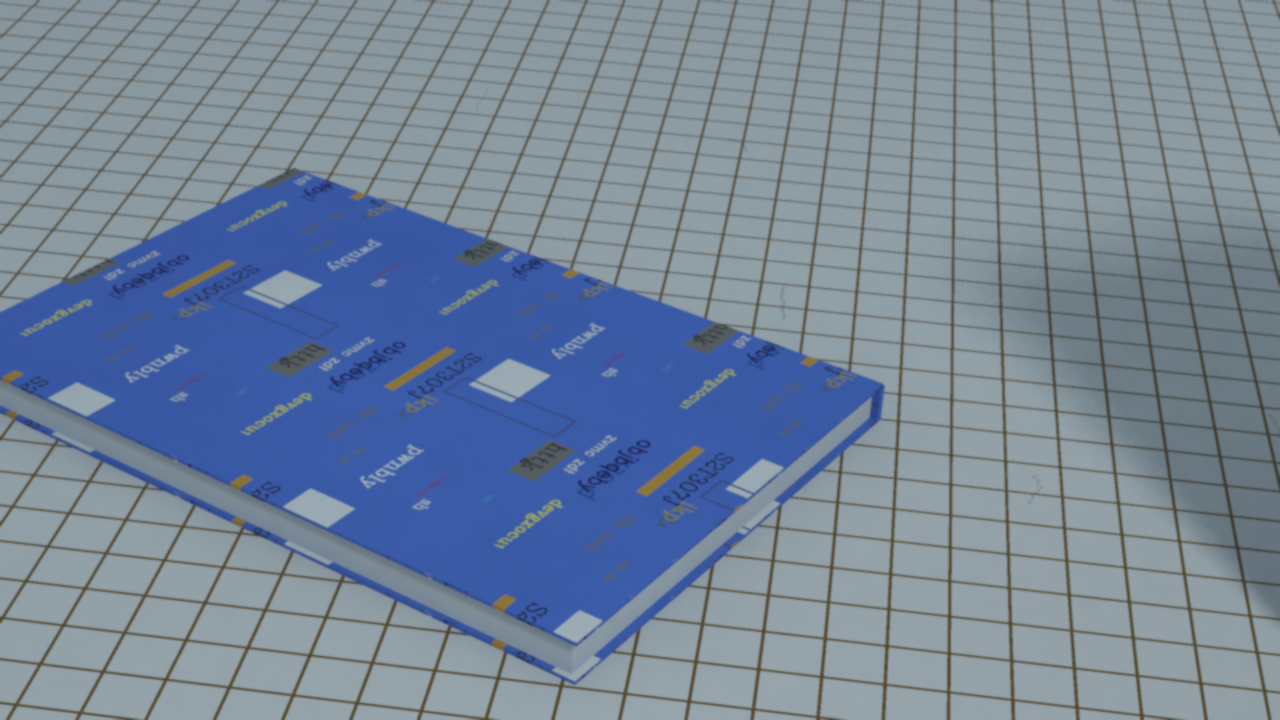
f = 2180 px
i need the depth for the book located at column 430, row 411 20.6 inches
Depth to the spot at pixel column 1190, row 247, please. 25.4 inches
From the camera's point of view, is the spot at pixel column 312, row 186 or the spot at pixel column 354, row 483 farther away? the spot at pixel column 312, row 186
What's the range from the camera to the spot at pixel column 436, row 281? 22.8 inches
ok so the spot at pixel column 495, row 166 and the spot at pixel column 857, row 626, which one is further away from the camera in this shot the spot at pixel column 495, row 166
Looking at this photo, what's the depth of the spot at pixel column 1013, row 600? 19.2 inches
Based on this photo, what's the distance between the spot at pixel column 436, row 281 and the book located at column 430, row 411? 2.6 inches
